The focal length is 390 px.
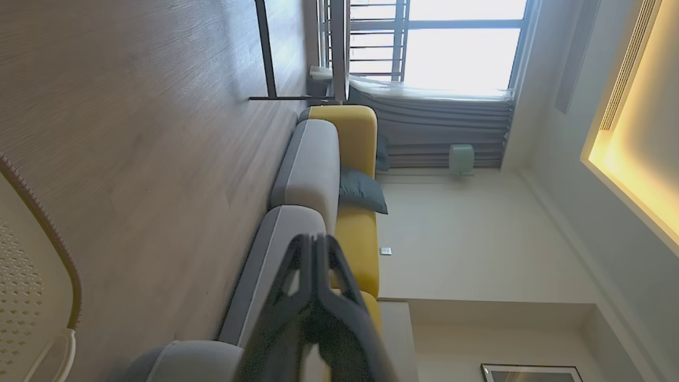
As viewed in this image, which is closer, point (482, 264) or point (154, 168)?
point (154, 168)

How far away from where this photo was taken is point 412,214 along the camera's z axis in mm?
3539

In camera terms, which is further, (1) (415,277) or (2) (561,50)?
(2) (561,50)

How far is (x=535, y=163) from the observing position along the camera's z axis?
405.1cm

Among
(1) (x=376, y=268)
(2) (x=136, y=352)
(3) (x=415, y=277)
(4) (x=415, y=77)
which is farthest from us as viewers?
(4) (x=415, y=77)

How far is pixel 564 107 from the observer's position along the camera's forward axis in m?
3.522

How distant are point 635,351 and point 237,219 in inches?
102.93

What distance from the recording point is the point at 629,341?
2.497 m

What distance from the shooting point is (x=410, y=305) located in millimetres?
2761

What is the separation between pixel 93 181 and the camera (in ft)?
2.360

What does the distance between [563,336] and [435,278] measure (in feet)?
3.637

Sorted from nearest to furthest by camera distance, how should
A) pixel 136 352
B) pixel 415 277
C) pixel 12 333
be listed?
pixel 12 333 < pixel 136 352 < pixel 415 277

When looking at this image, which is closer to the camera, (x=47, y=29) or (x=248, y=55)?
(x=47, y=29)

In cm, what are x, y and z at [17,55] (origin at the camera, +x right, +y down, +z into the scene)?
(-48.6, -20.6, 55.1)

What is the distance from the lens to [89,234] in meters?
0.710

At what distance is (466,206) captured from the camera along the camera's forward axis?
3702 mm

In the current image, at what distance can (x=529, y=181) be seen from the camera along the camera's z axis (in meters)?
4.066

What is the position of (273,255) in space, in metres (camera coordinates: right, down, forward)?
(-0.280, 0.268, 1.600)

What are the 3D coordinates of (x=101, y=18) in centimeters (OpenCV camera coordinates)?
(-47.1, -34.2, 73.6)

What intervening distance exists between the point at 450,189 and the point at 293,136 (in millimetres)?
1950

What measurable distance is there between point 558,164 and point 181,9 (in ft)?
11.736

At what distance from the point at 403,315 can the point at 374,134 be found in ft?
4.610

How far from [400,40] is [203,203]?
3113 millimetres
